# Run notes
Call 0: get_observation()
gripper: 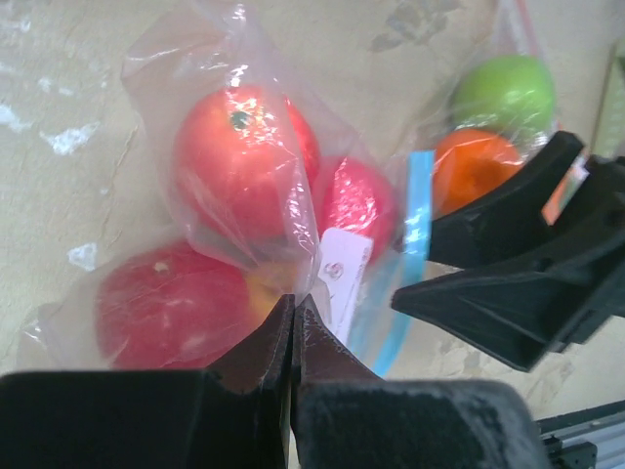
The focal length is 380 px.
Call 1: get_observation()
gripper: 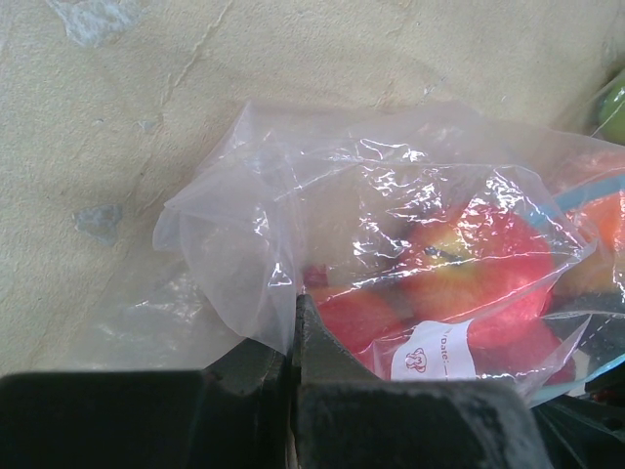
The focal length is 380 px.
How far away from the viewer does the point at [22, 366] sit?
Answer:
about 154 mm
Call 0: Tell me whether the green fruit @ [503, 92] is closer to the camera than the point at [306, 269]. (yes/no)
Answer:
no
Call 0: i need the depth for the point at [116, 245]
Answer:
about 240 mm
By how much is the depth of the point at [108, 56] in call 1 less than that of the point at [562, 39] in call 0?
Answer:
303 mm
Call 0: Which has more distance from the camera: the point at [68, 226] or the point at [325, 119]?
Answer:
the point at [325, 119]
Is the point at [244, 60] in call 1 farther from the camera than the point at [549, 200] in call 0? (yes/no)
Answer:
no
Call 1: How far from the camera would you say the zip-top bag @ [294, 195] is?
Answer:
about 177 mm
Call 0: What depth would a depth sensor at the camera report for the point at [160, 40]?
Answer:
about 239 mm
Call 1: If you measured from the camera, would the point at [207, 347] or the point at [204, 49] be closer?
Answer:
the point at [204, 49]
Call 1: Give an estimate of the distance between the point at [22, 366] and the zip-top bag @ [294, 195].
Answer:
about 134 mm
